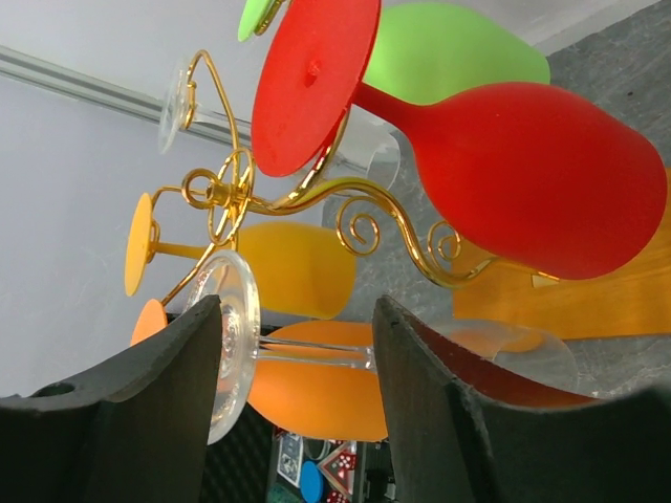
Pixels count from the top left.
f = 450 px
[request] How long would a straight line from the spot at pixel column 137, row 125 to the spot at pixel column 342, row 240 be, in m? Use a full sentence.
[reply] Measured in 3D, the distance from the spot at pixel column 137, row 125 to the spot at pixel column 342, row 240 is 0.567 m.
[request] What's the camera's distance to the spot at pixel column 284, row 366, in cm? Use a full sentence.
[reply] The z-distance from the camera to the spot at pixel column 284, row 366 is 27.6 cm.
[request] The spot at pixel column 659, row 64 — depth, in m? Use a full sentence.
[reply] The spot at pixel column 659, row 64 has a depth from the camera of 0.391 m.
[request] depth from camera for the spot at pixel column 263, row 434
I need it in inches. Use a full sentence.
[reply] In this image, the depth of the spot at pixel column 263, row 434 is roughly 26.8 in.
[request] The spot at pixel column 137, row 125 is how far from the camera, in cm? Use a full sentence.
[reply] Along the camera's viewing axis, the spot at pixel column 137, row 125 is 71.1 cm out.
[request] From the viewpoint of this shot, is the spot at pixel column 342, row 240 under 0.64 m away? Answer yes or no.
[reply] yes
